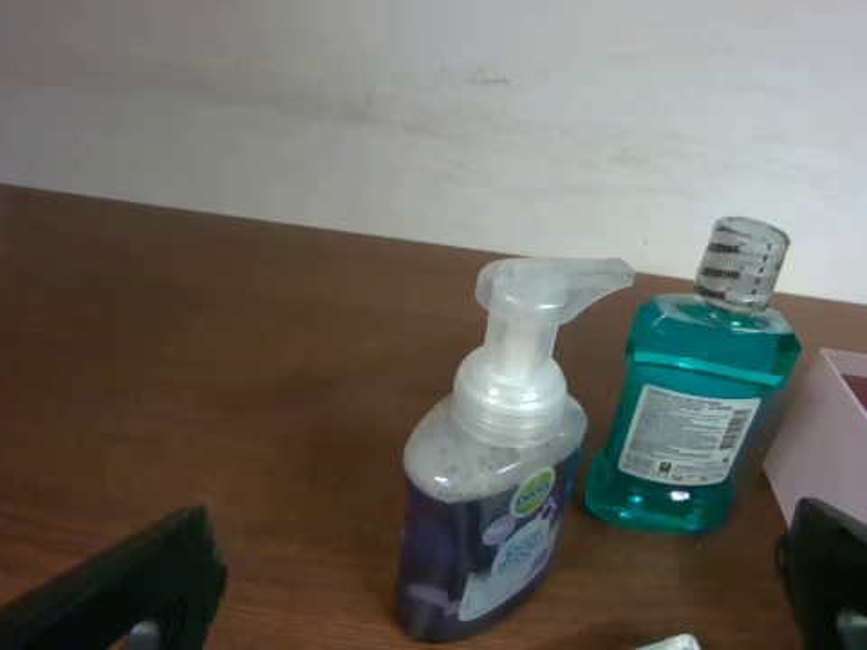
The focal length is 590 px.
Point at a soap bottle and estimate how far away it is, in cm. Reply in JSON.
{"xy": [492, 459], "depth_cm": 20.5}
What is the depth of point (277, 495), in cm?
31.0
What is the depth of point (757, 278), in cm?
24.3
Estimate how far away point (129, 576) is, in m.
0.073
